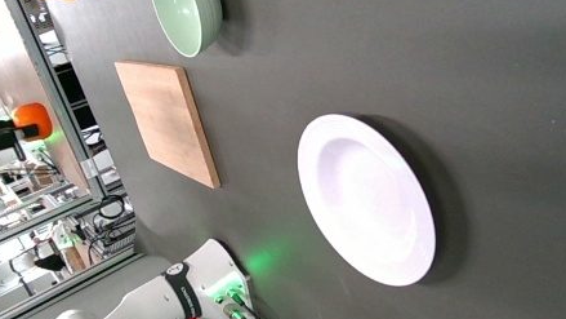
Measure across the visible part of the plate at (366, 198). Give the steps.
Physical size: about 21.8 cm
Opposite edges: (313, 120), (420, 280)
Size in pixels = sqrt((420 - 313)^2 + (280 - 120)^2) = 192 px
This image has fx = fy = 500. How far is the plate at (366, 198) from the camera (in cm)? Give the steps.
Distance = focal length * physical size / size in pixels = 500 * 21.8 / 192 = 56.8 cm
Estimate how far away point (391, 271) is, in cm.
59.6
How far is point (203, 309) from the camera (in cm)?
108.1
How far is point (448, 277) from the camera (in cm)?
56.5
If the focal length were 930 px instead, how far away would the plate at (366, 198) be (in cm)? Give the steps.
Distance = focal length * physical size / size in pixels = 930 * 21.8 / 192 = 105.6 cm
